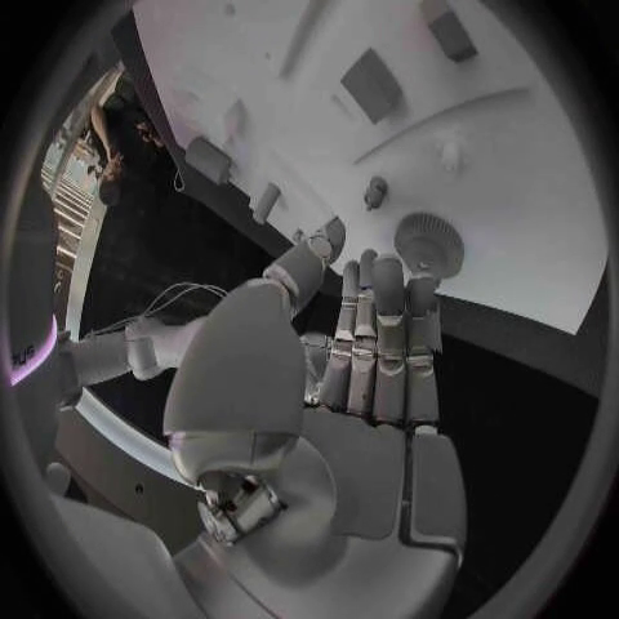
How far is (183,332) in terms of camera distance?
328 millimetres

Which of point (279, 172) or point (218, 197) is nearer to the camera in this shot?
point (279, 172)

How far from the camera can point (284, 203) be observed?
190 millimetres

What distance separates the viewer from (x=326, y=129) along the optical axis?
0.299 feet

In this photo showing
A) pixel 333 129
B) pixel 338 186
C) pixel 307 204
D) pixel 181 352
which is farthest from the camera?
pixel 181 352

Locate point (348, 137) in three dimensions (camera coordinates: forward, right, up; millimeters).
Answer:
(88, 23, 86)

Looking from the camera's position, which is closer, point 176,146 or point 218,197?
point 176,146

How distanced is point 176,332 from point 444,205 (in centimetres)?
48.5

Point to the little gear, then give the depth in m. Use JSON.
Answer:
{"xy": [427, 244], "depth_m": 0.112}

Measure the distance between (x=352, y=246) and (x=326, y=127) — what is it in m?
0.143

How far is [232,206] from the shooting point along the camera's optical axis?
0.363m

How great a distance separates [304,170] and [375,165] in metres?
0.069

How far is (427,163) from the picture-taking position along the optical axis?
74 mm

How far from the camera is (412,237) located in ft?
0.392

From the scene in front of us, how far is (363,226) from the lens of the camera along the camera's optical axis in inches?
6.68

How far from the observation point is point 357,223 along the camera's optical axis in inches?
6.76

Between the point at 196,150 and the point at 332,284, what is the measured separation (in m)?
0.376

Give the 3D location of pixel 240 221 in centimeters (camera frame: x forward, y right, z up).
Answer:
(43.1, -19.3, 19.1)
